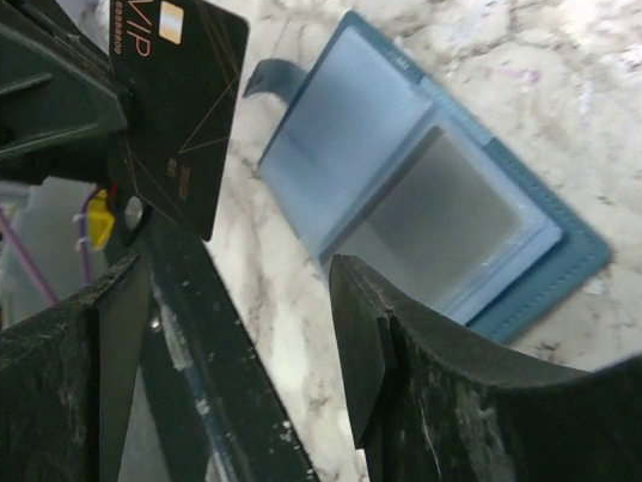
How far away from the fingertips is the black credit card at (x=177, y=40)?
Distance is 70 millimetres.
